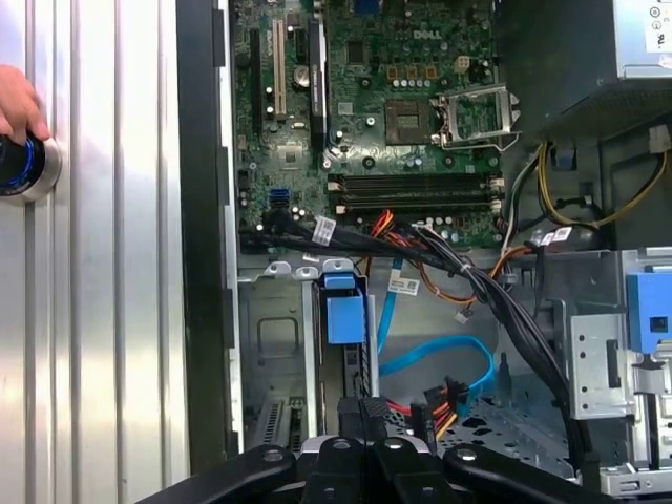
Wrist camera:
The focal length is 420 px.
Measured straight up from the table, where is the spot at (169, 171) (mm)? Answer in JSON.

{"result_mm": 0}

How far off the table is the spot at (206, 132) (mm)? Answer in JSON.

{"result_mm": 176}

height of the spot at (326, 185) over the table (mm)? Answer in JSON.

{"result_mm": 17}

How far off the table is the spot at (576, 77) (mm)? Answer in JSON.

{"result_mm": 116}

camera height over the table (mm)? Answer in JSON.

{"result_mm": 393}

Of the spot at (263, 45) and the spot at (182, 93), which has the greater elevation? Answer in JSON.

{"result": "spot at (182, 93)"}

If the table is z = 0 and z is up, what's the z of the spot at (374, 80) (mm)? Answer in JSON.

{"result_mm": 16}

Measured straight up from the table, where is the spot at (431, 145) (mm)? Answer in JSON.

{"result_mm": 15}

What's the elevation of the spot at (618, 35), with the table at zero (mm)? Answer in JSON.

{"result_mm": 153}

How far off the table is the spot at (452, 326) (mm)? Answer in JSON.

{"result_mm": 0}

